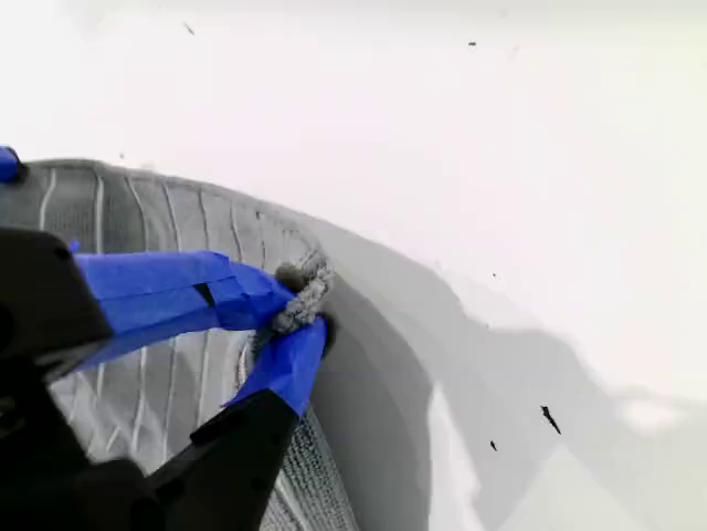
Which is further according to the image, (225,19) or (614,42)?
(225,19)

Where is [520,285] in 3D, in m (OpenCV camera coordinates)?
(0.052, 0.007, 0.159)

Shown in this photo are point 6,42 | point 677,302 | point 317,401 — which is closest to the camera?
point 677,302

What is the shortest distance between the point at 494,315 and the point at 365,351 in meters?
0.049

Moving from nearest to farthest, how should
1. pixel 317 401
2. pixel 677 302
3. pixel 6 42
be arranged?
pixel 677 302
pixel 317 401
pixel 6 42

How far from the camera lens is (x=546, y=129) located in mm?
159

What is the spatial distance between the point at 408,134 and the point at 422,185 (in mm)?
19

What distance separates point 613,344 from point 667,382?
0.017 meters

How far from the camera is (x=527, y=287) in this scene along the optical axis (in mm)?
158

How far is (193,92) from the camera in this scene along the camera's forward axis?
0.222 m

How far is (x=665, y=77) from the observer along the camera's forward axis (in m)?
0.146

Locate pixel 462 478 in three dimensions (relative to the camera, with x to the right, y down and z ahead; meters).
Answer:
(0.035, 0.071, 0.167)

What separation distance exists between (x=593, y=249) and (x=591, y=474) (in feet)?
0.219

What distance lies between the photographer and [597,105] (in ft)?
0.501

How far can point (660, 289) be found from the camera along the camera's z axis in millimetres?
143

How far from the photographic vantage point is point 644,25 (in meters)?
0.149

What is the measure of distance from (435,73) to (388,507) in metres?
0.154

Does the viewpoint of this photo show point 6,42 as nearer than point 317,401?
No

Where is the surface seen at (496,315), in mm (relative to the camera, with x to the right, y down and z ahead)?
(45, 17, 162)

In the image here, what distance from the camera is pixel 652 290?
14.4 cm

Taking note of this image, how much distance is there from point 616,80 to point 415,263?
0.083 m

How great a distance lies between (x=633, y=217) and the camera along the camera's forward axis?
0.482 ft

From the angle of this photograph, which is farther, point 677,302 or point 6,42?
point 6,42
